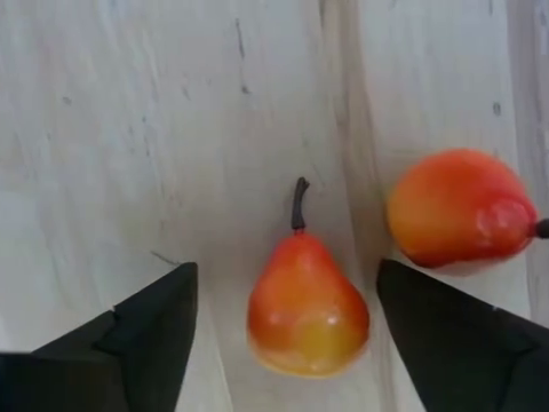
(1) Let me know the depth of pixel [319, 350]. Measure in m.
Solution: About 0.083 m.
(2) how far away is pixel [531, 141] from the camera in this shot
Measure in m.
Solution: About 0.103 m.
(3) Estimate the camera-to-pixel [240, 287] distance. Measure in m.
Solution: About 0.111 m.
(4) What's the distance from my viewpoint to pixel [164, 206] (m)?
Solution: About 0.107 m.
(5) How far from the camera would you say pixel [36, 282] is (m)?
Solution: About 0.111 m.
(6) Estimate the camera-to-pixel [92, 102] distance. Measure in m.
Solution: About 0.102 m.
